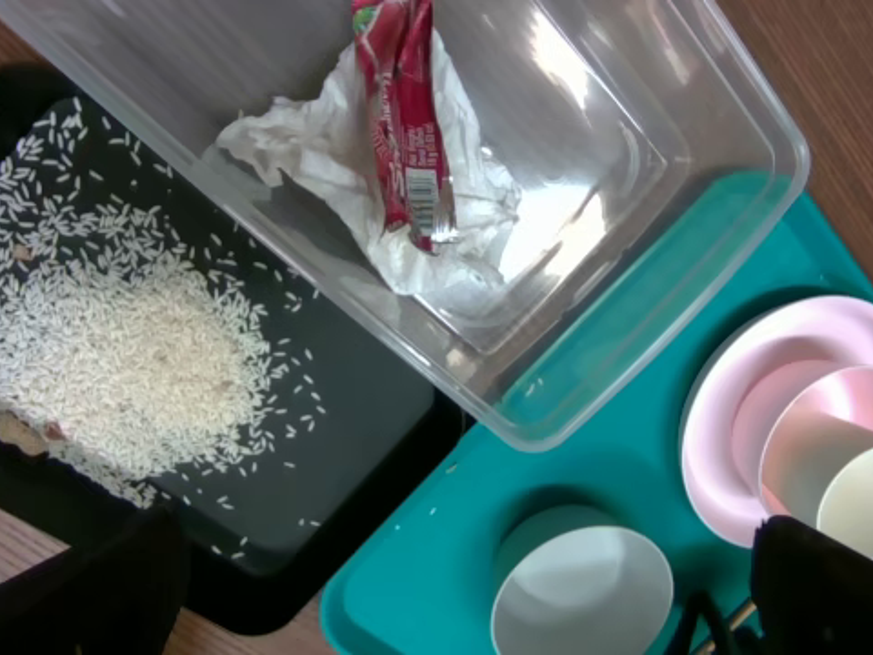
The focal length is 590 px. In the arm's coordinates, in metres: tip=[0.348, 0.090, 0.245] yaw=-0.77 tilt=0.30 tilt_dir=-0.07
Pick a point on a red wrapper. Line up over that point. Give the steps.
Red wrapper: at (404, 146)
Spot straight below the gripper: (374, 286)
Gap right in the picture ~ 0.015 m
Gap up in the picture ~ 0.068 m
Picture right, in the arm's axes = (cos(yaw), sin(yaw)) = (cos(-0.77), sin(-0.77)) = (0.718, -0.696)
Picture up, in the arm's axes = (-sin(yaw), cos(yaw)) = (0.696, 0.718)
Move = gap right * picture right + gap up * picture up = 0.015 * (0.718, -0.696) + 0.068 * (0.696, 0.718) = (0.058, 0.038) m
New position = tip + move = (0.348, 0.090) + (0.058, 0.038) = (0.406, 0.128) m
Distance to move = sqrt(0.058**2 + 0.038**2) = 0.069 m
Lined up before the move (within 0.02 m)? 0.069 >= 0.02, so no
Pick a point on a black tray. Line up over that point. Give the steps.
Black tray: at (250, 592)
Spot straight below the gripper: (374, 286)
Gap right in the picture ~ -0.080 m
Gap up in the picture ~ -0.192 m
Picture right, in the arm's axes = (cos(yaw), sin(yaw)) = (cos(-0.77), sin(-0.77)) = (0.718, -0.696)
Picture up, in the arm's axes = (-sin(yaw), cos(yaw)) = (0.696, 0.718)
Move = gap right * picture right + gap up * picture up = -0.080 * (0.718, -0.696) + (-0.192) * (0.696, 0.718) = (-0.191, -0.082) m
New position = tip + move = (0.348, 0.090) + (-0.191, -0.082) = (0.157, 0.008) m
Distance to move = sqrt((-0.191)**2 + (-0.082)**2) = 0.208 m
Lined up before the move (within 0.02 m)? 0.208 >= 0.02, so no
